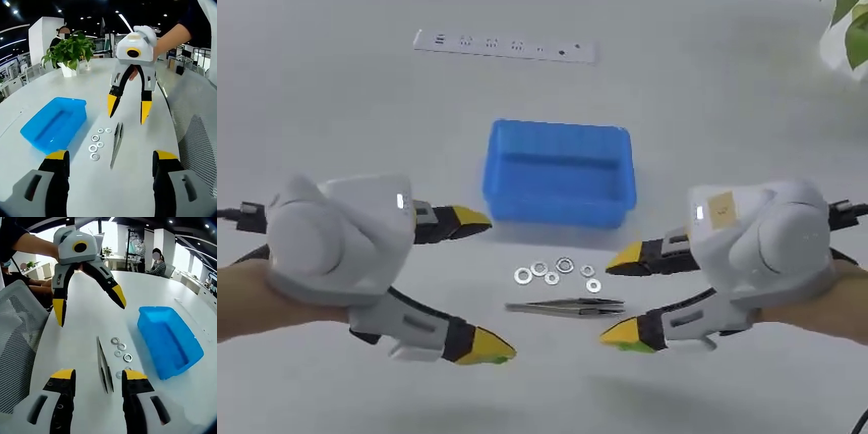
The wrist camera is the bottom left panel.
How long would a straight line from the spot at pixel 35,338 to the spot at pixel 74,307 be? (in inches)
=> around 6.1 in
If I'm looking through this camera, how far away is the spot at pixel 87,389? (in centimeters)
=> around 13.0 cm
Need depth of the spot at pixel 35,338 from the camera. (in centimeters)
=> around 20.4 cm
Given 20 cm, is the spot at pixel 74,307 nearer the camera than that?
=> no
